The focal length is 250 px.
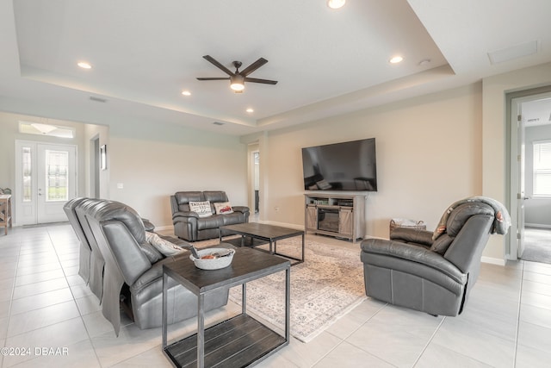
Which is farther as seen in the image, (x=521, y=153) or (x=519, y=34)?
(x=521, y=153)

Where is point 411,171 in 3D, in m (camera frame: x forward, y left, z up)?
(4.43, -2.39, 0.23)

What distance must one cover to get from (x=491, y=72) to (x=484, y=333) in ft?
10.8

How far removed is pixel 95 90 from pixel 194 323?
405cm

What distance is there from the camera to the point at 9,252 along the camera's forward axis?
4.09m

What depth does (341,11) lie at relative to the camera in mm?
2434

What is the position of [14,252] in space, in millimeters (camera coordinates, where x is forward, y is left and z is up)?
(4094, 4260, -1109)

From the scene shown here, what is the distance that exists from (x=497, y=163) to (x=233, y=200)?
19.9 feet

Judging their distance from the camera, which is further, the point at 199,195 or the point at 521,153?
the point at 199,195

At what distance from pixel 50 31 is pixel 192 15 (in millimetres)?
1629

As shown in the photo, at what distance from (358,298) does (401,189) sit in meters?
2.76

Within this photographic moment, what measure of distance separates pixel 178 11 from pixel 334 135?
12.7ft

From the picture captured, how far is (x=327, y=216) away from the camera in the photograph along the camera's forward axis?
529 cm

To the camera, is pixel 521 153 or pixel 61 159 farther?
pixel 61 159

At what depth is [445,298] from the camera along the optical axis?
79.0 inches

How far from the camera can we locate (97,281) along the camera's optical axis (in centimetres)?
238

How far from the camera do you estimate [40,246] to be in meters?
4.50

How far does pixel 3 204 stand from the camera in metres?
5.35

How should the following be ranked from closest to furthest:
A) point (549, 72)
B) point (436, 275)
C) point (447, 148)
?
point (436, 275) < point (549, 72) < point (447, 148)

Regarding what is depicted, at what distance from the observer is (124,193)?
18.4 ft

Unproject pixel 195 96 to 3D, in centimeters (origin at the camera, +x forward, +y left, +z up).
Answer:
(474, 150, 166)

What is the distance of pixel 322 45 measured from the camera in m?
3.01

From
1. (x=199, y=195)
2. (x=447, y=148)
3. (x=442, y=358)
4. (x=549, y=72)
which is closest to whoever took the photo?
(x=442, y=358)
